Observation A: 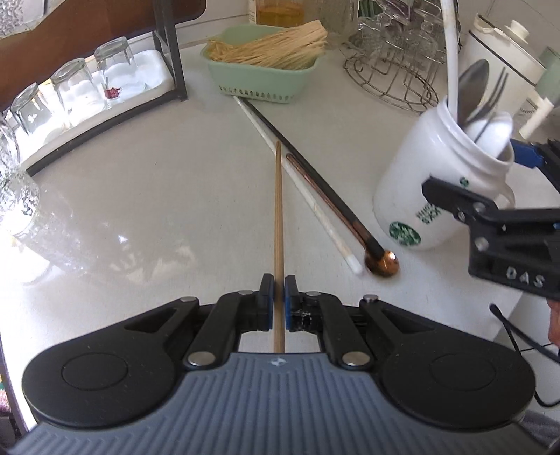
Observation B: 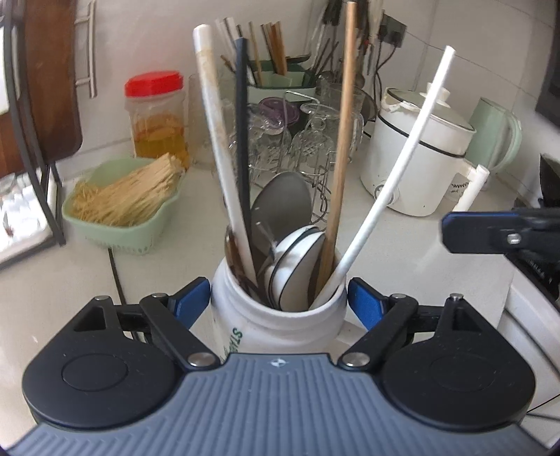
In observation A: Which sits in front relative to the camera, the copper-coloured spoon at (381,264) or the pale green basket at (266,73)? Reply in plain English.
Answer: Of the two, the copper-coloured spoon at (381,264) and the pale green basket at (266,73), the one nearest the camera is the copper-coloured spoon.
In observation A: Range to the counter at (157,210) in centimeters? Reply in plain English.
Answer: The distance from the camera to the counter at (157,210) is 22.4 centimeters.
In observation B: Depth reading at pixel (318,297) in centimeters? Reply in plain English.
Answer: The photo places pixel (318,297) at a depth of 12.6 centimeters.
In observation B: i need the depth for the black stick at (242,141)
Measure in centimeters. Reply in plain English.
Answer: The distance from the camera to the black stick at (242,141) is 12.7 centimeters.
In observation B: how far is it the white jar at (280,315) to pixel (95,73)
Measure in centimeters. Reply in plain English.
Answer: Taking depth into account, the white jar at (280,315) and pixel (95,73) are 38.0 centimeters apart.
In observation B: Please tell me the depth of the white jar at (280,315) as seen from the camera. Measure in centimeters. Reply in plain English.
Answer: The photo places the white jar at (280,315) at a depth of 11.3 centimeters.
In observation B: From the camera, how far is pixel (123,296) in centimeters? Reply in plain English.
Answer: Looking through the camera, pixel (123,296) is about 23.3 centimeters away.
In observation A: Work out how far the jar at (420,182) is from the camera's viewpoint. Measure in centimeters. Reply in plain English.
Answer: The jar at (420,182) lies at roughly 16.7 centimeters from the camera.
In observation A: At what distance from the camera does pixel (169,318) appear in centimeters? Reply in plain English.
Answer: Pixel (169,318) is at a depth of 7.9 centimeters.
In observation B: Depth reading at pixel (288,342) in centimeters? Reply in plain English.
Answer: The range from the camera to pixel (288,342) is 12.0 centimeters.
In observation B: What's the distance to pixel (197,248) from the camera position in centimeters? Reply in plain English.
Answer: Pixel (197,248) sits 29.8 centimeters from the camera.
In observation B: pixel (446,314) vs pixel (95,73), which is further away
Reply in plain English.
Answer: Of pixel (446,314) and pixel (95,73), the one with the larger depth is pixel (95,73).
